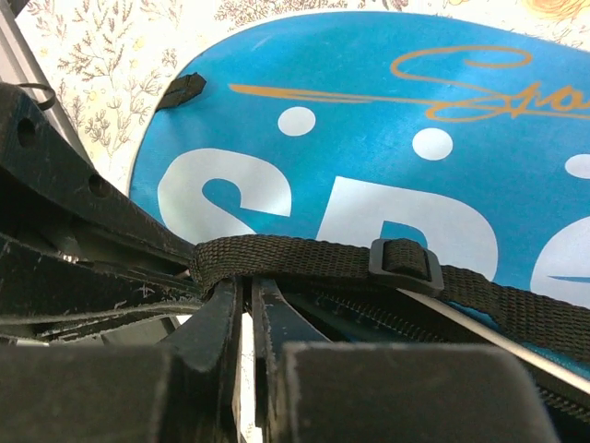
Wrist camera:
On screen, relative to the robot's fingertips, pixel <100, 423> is lower.
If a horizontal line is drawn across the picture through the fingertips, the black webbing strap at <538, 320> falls below it.
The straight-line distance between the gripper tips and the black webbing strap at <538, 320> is 3.7 inches.
